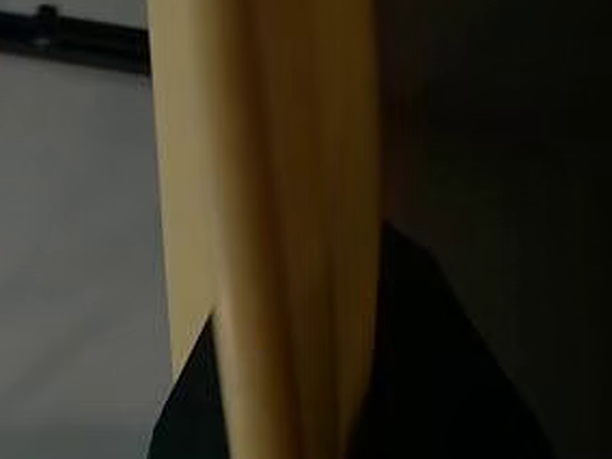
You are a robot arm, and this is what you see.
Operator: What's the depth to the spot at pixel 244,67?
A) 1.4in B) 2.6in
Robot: B)
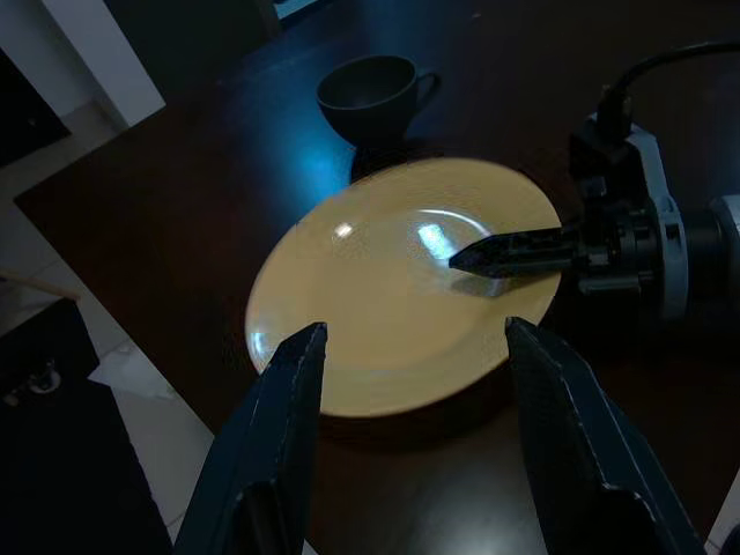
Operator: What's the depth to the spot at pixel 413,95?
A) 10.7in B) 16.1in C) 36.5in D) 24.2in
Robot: B)
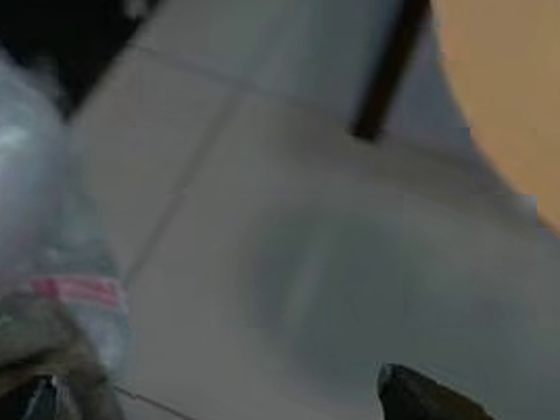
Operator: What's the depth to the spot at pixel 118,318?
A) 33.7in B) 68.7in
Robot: A)
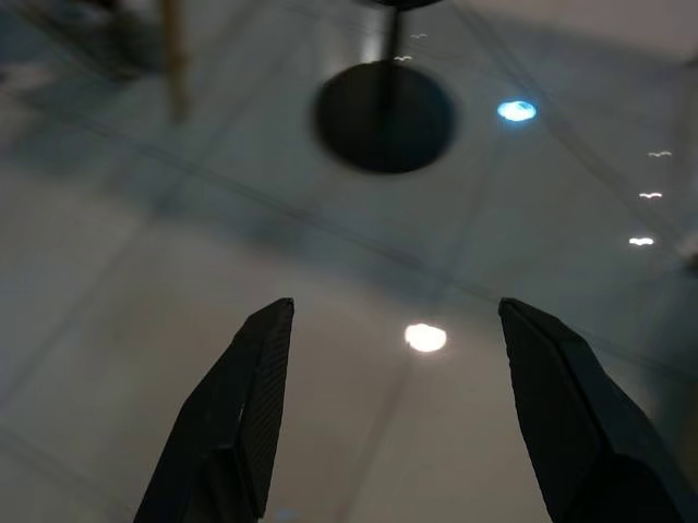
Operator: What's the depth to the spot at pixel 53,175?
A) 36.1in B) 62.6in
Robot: A)
